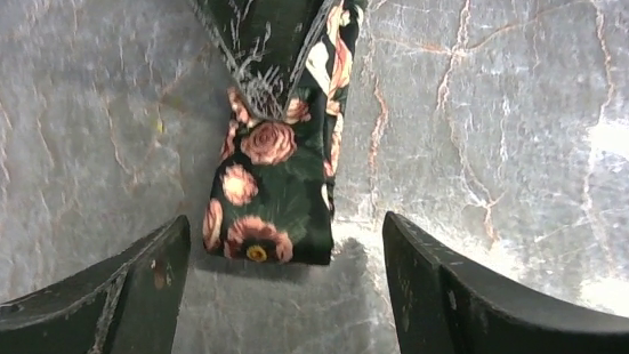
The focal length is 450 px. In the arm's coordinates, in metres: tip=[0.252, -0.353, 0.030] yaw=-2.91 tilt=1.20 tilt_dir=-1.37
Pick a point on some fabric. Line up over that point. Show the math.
Fabric: at (268, 214)
Spot straight below the gripper: (287, 226)
Offset right in the picture: about -0.007 m
Offset up in the picture: about 0.002 m
Picture right, in the arm's axes = (cos(yaw), sin(yaw)) = (cos(-2.91), sin(-2.91)) = (-0.973, -0.230)
Picture up, in the arm's axes = (-sin(yaw), cos(yaw)) = (0.230, -0.973)
Move = offset right * picture right + offset up * picture up = -0.007 * (-0.973, -0.230) + 0.002 * (0.230, -0.973) = (0.007, 0.000) m
Goal = tip + move = (0.252, -0.353) + (0.007, 0.000) = (0.259, -0.353) m
Distance to move = sqrt(0.007^2 + 0.000^2) = 0.007 m
Lined up already (within 0.02 m)? 0.007 < 0.02, so yes
